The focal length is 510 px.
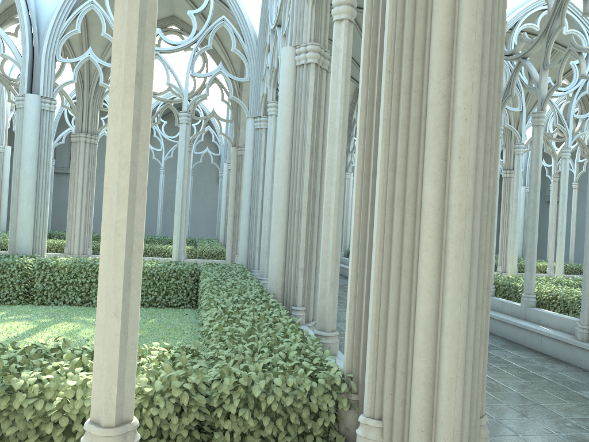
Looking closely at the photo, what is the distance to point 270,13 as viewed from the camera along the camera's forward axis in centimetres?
977

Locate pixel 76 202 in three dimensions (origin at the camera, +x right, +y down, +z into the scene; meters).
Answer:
(-6.20, -0.53, 14.52)

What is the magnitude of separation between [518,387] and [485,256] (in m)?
4.18

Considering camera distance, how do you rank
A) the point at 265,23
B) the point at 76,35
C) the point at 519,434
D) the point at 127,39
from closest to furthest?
1. the point at 127,39
2. the point at 519,434
3. the point at 265,23
4. the point at 76,35

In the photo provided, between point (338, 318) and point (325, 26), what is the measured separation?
5671 mm

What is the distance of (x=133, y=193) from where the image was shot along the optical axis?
8.15 feet

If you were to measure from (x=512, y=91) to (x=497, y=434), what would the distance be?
24.3 ft

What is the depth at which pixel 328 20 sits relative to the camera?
668 centimetres

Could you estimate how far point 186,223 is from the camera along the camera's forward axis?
1535 centimetres

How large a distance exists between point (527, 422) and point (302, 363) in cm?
284

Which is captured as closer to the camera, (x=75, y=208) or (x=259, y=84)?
(x=259, y=84)

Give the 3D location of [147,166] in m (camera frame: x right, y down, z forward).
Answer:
(-0.73, -0.27, 2.54)

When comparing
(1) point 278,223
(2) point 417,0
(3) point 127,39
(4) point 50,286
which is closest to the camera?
(3) point 127,39

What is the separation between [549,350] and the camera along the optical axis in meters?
7.98

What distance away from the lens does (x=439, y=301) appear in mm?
2608

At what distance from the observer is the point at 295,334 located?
4.34 m

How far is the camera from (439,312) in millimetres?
2605

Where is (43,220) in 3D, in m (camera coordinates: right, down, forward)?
(-5.06, -0.01, 10.29)

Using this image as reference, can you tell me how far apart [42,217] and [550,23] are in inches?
403

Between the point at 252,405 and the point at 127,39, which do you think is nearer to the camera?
the point at 127,39

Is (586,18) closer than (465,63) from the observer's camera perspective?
No

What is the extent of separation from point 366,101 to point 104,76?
13609 mm

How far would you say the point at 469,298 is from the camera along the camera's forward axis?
2.64 meters
